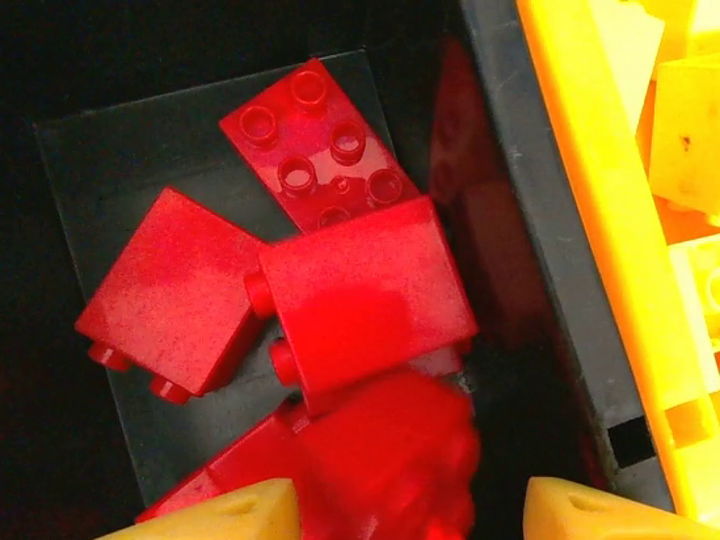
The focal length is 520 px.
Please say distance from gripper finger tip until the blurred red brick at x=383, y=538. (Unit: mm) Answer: roughly 9 mm
